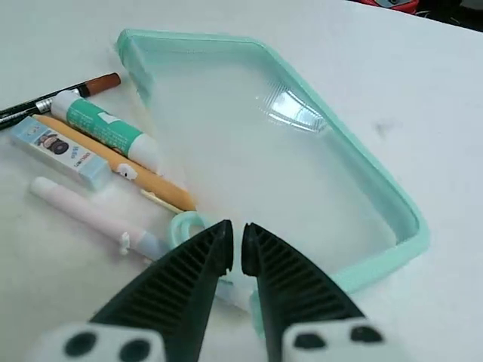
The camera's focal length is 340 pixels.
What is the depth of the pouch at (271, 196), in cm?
23.4
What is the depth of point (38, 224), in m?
0.19
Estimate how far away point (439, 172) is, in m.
0.27
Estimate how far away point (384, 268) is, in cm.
20.5
